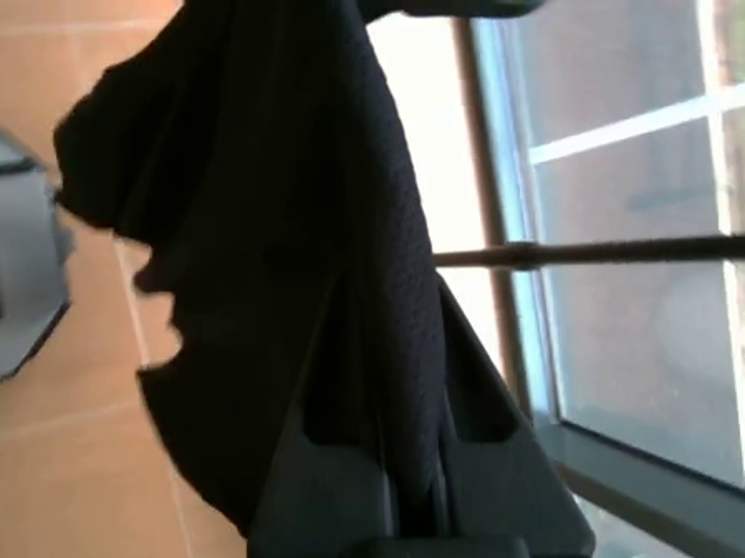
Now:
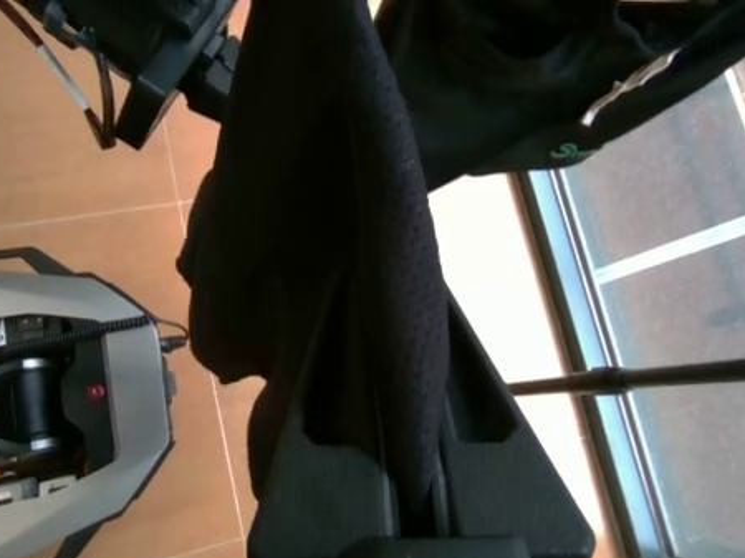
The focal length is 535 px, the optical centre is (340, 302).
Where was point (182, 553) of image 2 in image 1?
[91, 411]
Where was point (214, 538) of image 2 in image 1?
[124, 397]
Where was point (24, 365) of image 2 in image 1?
out of view
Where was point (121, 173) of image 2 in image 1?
out of view
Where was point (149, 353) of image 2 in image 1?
[35, 203]
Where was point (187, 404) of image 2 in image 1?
[85, 263]
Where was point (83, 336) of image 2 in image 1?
out of view
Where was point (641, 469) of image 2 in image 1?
[544, 342]
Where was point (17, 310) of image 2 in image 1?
out of view
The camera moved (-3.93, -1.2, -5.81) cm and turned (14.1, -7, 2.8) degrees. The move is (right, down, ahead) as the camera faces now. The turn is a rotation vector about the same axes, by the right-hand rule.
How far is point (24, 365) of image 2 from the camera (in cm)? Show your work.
Same point in image 1: out of view, so can't triangulate
Depth by eye ≈ 101.9 cm
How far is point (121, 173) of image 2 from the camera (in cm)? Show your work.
Same point in image 1: out of view, so can't triangulate
Depth by eye ≈ 134.6 cm
